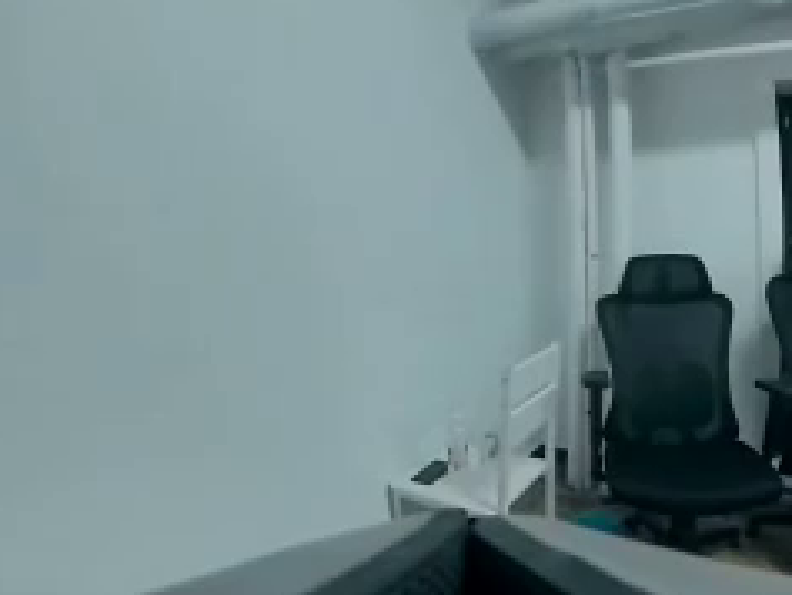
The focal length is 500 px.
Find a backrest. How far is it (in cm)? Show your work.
Position in the image: (666, 329)
Edge pixels: (607, 353), (727, 346)
Size in the image = √((727 - 607)² + (353 - 346)²) = 120 px
True size ≈ 46.5 cm
Distance = focal length · true size / size in the image = 500 · 46.5 / 120 = 193.8 cm
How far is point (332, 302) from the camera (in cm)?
135.1
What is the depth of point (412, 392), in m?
1.66
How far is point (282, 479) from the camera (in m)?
1.20
